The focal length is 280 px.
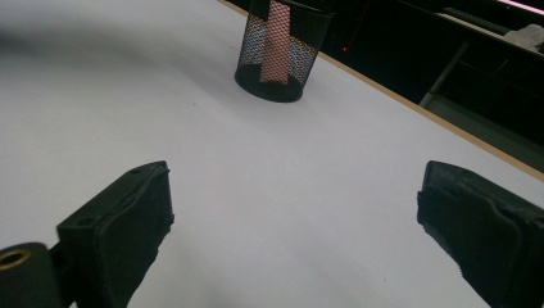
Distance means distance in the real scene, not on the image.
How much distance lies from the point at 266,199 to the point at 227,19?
414mm

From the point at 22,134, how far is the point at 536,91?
1789mm

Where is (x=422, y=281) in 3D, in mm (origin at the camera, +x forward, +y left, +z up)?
(172, -94, -79)

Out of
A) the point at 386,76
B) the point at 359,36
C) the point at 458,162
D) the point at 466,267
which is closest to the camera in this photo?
the point at 466,267

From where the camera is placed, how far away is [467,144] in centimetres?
36.1

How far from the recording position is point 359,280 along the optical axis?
0.161 m

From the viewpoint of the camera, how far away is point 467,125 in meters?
1.470

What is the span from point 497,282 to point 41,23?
41.5 cm

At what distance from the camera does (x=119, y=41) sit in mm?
314

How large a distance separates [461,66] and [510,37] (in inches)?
17.24

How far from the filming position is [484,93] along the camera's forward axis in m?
1.391

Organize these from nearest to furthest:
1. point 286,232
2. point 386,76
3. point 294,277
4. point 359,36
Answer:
point 294,277 < point 286,232 < point 386,76 < point 359,36

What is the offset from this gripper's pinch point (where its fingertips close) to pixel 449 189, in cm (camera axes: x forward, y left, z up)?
(-3.3, -4.2, -0.4)

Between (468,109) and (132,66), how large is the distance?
1.663 meters

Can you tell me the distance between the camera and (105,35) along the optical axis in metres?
0.318

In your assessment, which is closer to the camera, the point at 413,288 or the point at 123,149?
the point at 413,288

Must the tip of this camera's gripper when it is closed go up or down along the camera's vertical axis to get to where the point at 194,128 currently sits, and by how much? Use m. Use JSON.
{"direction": "up", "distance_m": 0.027}

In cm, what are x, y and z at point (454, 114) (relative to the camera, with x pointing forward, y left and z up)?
(148.8, -98.5, 21.0)

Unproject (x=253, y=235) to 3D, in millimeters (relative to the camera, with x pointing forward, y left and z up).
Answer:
(165, 11, -48)

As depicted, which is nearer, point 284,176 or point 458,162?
point 284,176

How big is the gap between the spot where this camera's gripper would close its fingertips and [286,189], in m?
0.093

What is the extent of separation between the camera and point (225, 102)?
276 mm

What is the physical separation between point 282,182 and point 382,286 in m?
0.092

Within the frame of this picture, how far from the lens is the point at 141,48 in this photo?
0.318 metres

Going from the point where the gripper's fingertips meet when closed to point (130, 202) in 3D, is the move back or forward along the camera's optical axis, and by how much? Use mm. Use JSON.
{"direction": "back", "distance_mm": 46}

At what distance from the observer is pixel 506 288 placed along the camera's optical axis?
62 millimetres

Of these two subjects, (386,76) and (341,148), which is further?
(386,76)
